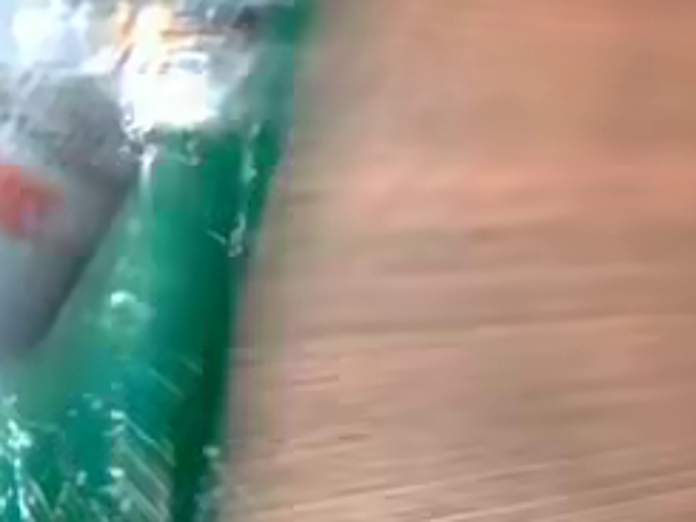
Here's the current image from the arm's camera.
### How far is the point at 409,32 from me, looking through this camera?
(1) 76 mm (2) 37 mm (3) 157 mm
3

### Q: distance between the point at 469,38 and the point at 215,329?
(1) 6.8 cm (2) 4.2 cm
1

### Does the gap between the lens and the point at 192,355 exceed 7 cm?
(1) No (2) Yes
2

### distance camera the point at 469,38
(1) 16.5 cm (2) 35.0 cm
1

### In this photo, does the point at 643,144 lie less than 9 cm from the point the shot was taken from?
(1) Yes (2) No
2

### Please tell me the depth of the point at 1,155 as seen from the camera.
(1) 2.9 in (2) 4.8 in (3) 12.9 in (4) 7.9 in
2

